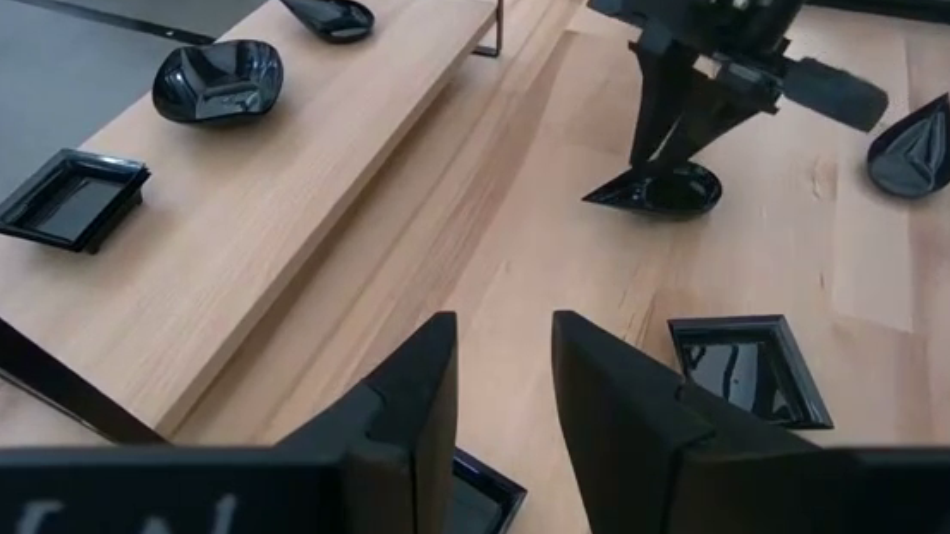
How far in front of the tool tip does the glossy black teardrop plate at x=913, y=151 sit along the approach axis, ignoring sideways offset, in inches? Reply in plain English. Along the tool axis, the glossy black teardrop plate at x=913, y=151 sits beyond the tool tip by 11 inches.
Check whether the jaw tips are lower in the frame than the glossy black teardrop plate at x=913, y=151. Yes.
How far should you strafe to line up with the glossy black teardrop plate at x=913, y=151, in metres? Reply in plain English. The horizontal offset in the image from the tool tip to the glossy black teardrop plate at x=913, y=151 is 0.29 metres right.
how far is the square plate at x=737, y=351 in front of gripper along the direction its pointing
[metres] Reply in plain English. The fingertips would come level with the square plate at x=737, y=351 after a forward move of 0.16 metres.
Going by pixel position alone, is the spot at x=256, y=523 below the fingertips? Yes.
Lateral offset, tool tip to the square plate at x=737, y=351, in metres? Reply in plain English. Lining my fingers up with the square plate at x=737, y=351 takes a sideways move of 0.14 metres right.
